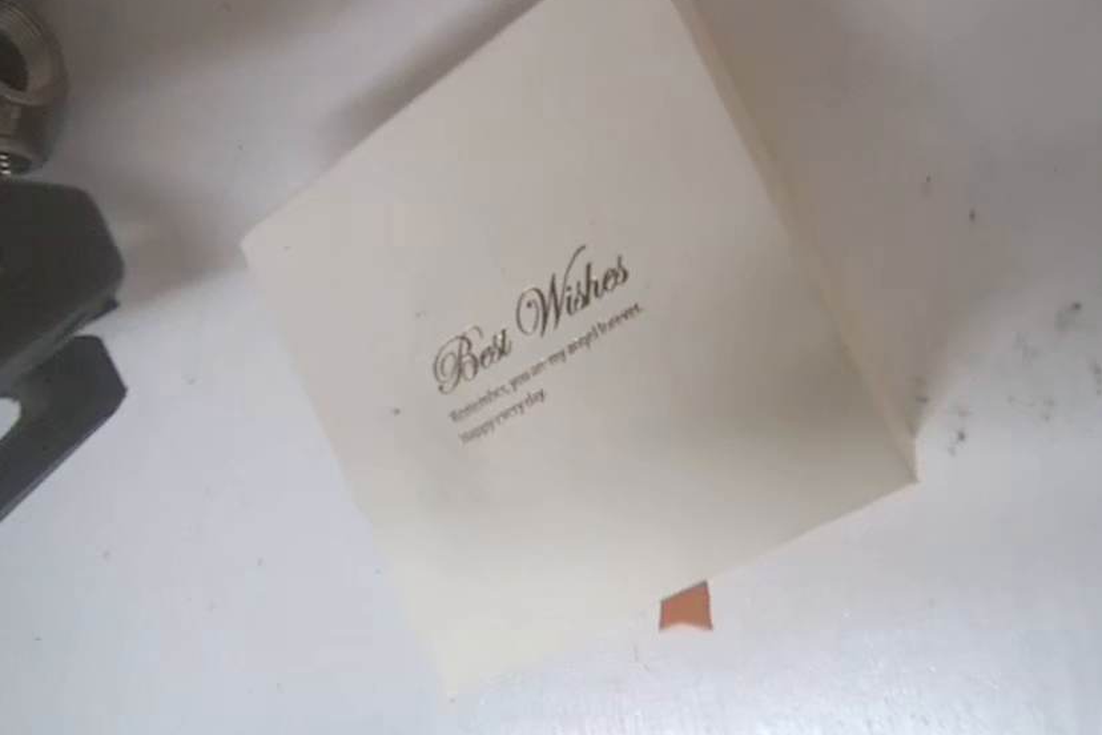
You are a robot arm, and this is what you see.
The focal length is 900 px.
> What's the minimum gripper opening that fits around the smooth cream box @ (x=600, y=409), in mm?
84
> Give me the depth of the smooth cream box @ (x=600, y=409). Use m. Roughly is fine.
0.14
